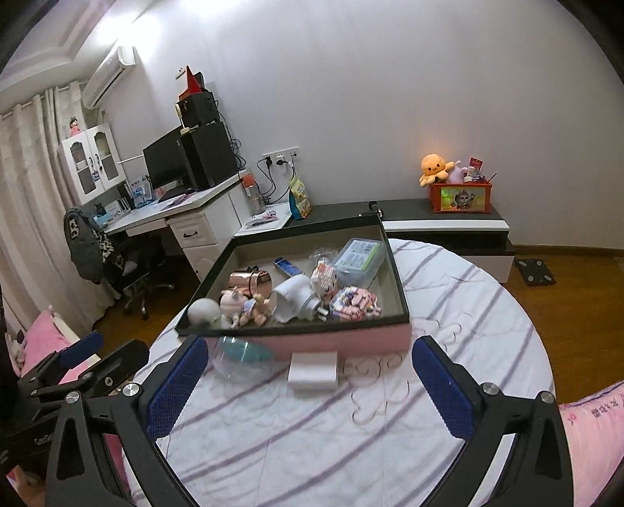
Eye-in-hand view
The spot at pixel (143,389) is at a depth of 5.9 cm.
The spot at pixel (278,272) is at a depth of 41.7 cm.
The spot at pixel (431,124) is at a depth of 107.0 cm.
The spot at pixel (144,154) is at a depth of 145.9 cm.
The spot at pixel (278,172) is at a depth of 146.9 cm.
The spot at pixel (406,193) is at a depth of 132.9 cm.
